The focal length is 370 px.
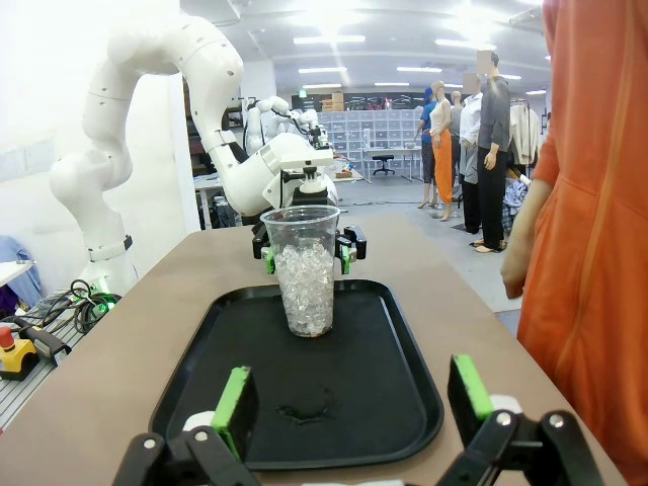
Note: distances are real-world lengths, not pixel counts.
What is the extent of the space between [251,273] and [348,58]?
539.9 cm

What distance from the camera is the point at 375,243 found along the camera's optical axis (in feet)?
2.440

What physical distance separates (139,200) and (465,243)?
2.875 m

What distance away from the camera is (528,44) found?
12.666ft

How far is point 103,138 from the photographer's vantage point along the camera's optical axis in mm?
719

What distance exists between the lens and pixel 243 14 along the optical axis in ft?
11.212

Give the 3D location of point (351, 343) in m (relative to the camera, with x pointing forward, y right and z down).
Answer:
(0.399, 0.038, 0.098)

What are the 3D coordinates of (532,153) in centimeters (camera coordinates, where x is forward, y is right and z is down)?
(384.8, 260.1, -122.8)

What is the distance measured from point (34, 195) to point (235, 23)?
3124 millimetres

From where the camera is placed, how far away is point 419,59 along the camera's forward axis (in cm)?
512.8

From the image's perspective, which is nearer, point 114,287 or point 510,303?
point 114,287

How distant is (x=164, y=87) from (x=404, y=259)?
159.5 centimetres

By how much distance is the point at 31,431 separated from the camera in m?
0.265

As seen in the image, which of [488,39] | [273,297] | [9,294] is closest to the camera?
[273,297]

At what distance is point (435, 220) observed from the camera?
4.226 m

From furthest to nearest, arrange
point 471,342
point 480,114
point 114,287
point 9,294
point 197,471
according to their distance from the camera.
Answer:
point 480,114 > point 9,294 > point 114,287 > point 471,342 > point 197,471

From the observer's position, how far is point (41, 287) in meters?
1.970

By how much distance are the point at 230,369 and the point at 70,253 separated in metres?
2.111

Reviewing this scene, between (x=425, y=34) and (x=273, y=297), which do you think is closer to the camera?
(x=273, y=297)

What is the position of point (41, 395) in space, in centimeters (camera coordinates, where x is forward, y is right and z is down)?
(32.5, -32.6, 16.6)

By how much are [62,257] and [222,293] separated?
1976 millimetres

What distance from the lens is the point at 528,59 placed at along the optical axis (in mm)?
4470

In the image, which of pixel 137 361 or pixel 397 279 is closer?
pixel 137 361
